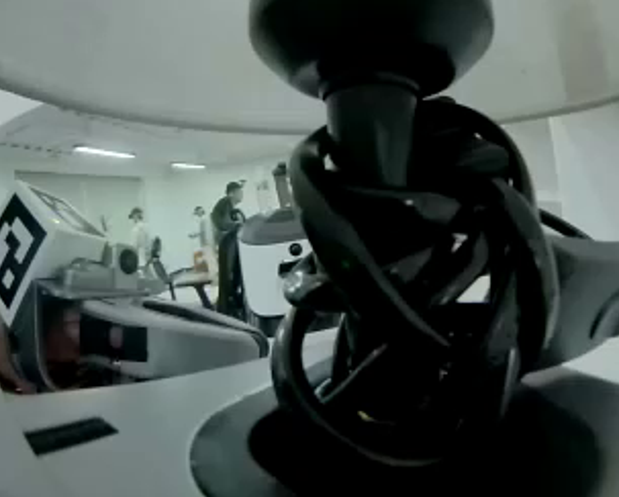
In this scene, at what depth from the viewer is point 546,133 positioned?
0.746 meters

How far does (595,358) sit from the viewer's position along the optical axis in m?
0.387

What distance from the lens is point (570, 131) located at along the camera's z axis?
1.687 feet

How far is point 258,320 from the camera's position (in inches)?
54.75

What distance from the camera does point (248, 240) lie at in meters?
1.301

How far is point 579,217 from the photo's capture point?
21.73 inches

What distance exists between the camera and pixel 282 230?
4.212 feet
